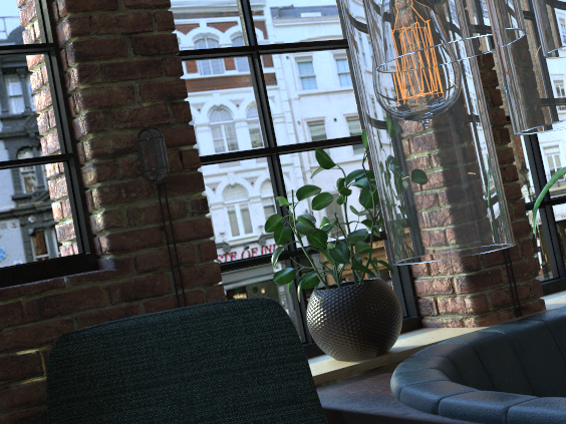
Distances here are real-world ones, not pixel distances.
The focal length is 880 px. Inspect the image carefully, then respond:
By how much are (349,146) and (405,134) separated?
2559mm

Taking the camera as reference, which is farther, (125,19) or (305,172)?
(305,172)

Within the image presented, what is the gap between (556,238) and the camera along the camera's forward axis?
3.63 meters

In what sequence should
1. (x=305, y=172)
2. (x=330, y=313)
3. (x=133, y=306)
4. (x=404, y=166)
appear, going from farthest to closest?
(x=305, y=172) → (x=330, y=313) → (x=133, y=306) → (x=404, y=166)

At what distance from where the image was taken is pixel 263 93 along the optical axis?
2.93 meters

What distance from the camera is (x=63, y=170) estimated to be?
236cm

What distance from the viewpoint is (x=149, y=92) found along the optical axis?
238cm

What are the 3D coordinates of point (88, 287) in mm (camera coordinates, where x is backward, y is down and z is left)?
(-2217, 193, 491)

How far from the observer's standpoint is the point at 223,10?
2.90 meters

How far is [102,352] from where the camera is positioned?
6.67 ft

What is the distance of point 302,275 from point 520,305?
72cm

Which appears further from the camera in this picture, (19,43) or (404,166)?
(19,43)

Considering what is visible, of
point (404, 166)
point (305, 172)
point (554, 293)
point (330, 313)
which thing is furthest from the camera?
point (554, 293)

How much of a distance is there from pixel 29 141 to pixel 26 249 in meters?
0.29

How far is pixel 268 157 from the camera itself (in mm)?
2937

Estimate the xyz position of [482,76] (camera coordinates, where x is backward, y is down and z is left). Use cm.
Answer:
(-312, -46, -65)

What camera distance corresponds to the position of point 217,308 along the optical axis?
212 centimetres

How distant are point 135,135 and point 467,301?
1.27 meters

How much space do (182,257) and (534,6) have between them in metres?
2.04

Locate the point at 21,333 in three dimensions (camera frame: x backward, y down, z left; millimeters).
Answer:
(-2093, 298, 632)

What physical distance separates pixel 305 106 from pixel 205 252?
83cm

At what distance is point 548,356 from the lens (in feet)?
9.31

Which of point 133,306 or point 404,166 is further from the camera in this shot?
point 133,306
